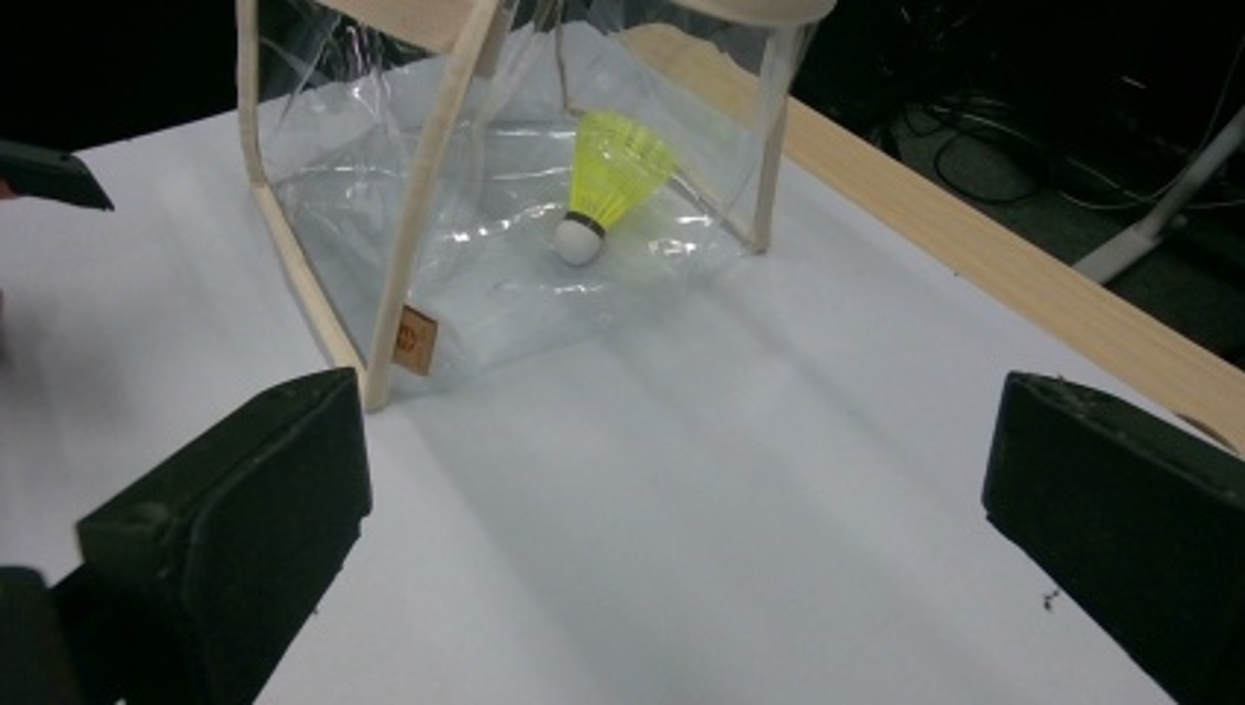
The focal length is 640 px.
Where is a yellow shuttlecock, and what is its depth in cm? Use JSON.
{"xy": [615, 177], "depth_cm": 36.3}
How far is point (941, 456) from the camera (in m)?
0.301
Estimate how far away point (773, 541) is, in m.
0.271
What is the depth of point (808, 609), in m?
0.254
